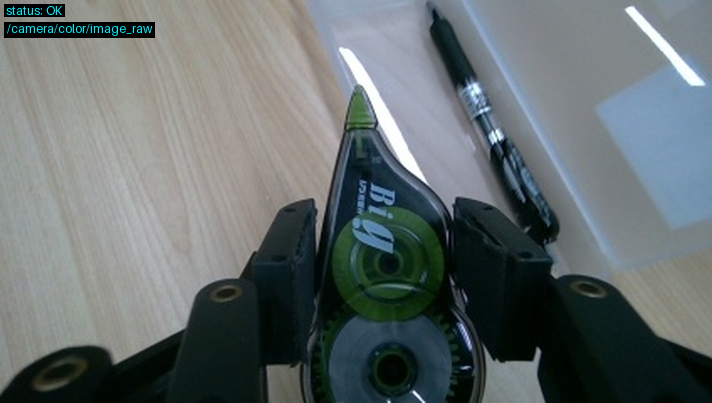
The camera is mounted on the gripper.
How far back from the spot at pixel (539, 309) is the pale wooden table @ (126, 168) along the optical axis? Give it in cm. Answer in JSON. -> {"estimate_cm": 8.8}
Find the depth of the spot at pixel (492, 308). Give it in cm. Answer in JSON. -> {"estimate_cm": 7.2}
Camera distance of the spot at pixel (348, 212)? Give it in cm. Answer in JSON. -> {"estimate_cm": 8.8}
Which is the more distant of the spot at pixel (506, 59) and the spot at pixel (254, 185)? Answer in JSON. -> {"estimate": "spot at pixel (506, 59)"}
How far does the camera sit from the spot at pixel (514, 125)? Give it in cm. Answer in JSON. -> {"estimate_cm": 17.5}
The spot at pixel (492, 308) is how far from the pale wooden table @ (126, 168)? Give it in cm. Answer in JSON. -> {"estimate_cm": 15.5}
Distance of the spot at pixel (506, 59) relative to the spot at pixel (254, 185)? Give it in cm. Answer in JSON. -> {"estimate_cm": 15.1}
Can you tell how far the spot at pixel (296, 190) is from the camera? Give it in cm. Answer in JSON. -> {"estimate_cm": 16.1}
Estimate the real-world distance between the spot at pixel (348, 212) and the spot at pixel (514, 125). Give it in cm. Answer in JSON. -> {"estimate_cm": 12.4}
